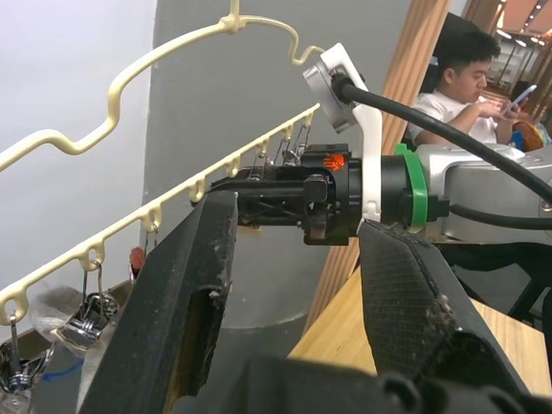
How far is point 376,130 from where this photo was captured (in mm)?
204

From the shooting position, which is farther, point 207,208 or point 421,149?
point 421,149

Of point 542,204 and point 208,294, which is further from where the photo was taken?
point 542,204

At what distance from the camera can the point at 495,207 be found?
20.2 cm

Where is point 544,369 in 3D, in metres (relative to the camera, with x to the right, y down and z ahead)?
(0.302, 0.183, 0.423)

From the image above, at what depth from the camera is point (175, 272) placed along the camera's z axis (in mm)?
67

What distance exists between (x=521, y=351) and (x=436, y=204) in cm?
35.6

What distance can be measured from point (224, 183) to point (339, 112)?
0.253 feet

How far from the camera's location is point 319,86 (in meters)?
0.193

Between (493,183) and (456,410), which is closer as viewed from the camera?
(456,410)

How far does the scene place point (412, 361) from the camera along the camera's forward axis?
0.068 m

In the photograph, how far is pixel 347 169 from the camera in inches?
8.53

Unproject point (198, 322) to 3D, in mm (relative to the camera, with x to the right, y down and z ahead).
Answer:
(-14, 20, 66)

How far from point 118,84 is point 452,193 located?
183mm

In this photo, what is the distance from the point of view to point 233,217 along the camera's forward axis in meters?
0.082

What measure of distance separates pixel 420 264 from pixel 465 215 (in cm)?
15.0

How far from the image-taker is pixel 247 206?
21.7 centimetres

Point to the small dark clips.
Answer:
[86, 316]
